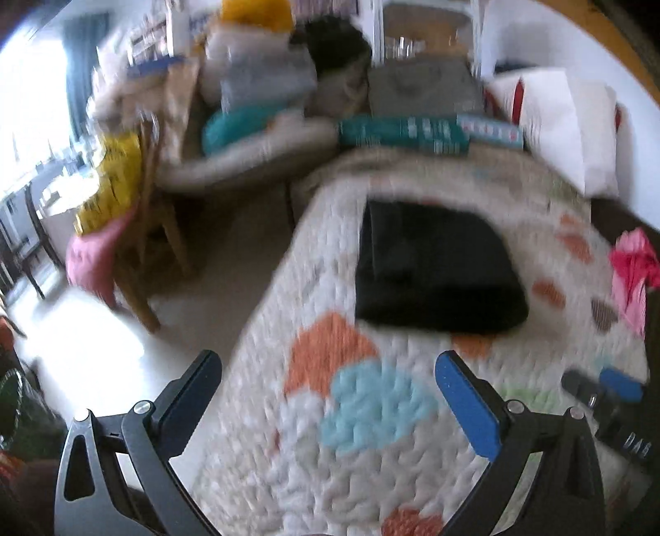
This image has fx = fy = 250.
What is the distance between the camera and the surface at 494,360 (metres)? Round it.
about 0.20 m
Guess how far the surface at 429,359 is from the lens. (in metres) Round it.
about 0.21 m
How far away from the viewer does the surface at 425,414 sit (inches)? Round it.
about 7 in
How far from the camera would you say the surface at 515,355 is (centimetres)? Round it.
about 20 cm
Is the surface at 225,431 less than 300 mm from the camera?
yes
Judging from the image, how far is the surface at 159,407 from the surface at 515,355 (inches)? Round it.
about 12 in
